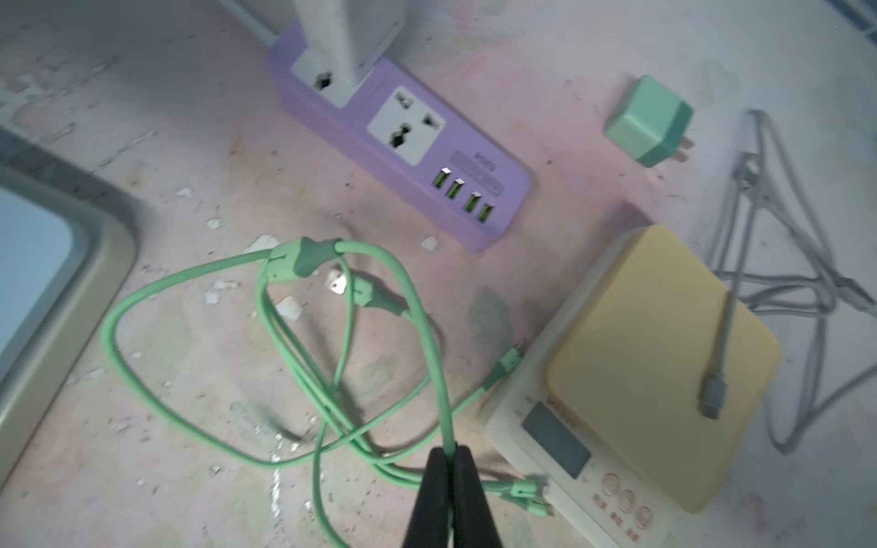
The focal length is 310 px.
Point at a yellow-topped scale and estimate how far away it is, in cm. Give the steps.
Pixel: (655, 356)
Opposite edges: (553, 504), (727, 289)
Span in the image = √((727 - 553)² + (504 - 289)²) = 277 px
True span ≈ 17.6 cm
Distance from the camera = focal length × true span / span in the image = 310 × 17.6 / 277 = 19.7 cm
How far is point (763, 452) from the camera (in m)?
0.242
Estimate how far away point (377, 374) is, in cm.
19.2
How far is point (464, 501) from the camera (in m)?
0.071
